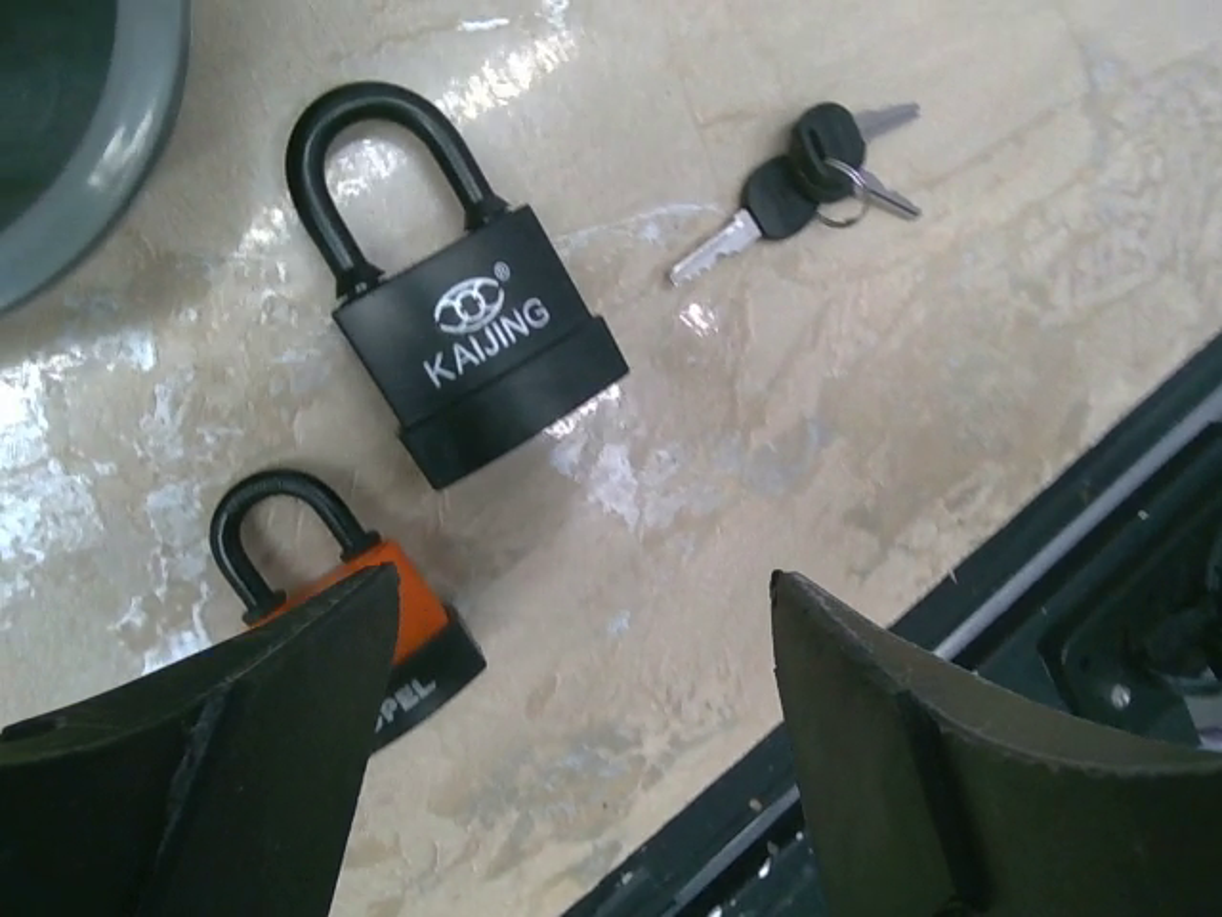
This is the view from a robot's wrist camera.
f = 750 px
Q: Would it be a mistake to describe the black padlock at (482,344) as being to the left of the key at (774,211) in this photo?
A: No
Q: If my eyes are on the black padlock at (482,344) and I'm where the camera is, should I glance left or right to spot the key at (774,211)?
A: Right
